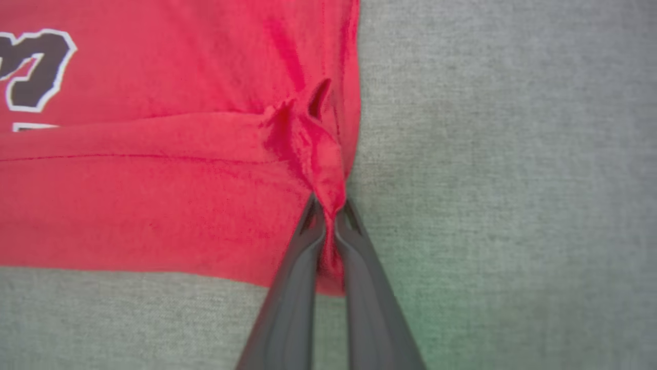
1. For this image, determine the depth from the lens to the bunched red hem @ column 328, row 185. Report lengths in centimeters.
That's 9.1 cm.
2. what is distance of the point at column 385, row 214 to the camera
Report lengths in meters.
Close to 0.097 m.
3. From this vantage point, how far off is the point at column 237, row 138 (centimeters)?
About 9.7 cm from the camera.
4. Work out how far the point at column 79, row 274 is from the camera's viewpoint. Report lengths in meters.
0.104 m, roughly.
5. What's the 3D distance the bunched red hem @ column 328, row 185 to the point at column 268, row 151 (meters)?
About 0.027 m, straight-line.
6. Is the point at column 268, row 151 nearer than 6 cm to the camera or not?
No
